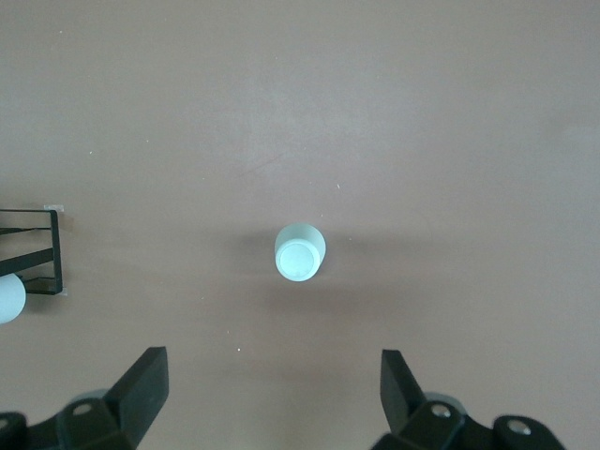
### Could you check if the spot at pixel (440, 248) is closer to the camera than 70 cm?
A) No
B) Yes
B) Yes

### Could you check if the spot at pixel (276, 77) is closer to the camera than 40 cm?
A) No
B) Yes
A) No

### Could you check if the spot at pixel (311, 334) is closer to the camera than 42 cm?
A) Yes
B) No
B) No

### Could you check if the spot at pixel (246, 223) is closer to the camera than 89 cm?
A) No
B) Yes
B) Yes

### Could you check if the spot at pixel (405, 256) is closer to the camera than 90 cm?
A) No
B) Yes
B) Yes

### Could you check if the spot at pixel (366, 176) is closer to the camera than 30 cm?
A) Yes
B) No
B) No

